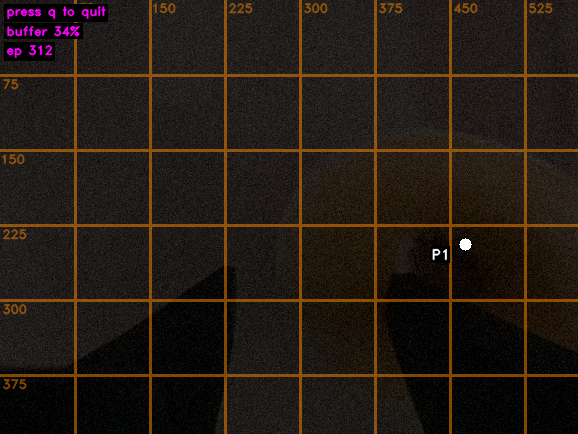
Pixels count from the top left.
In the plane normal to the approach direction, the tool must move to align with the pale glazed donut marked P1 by 42 mm to the right and 9 mm up.
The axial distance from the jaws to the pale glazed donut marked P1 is 6 mm.
